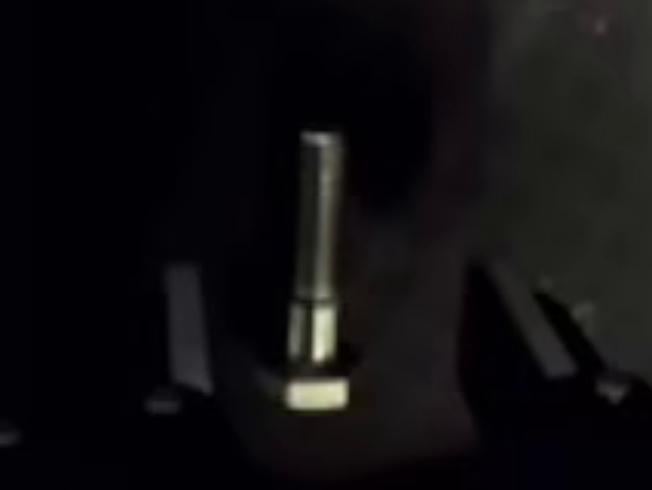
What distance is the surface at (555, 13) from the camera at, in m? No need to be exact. ~0.19 m
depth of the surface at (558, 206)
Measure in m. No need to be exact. ~0.20 m
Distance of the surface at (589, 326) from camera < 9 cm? no
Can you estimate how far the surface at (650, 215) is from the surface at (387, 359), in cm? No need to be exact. ~5 cm
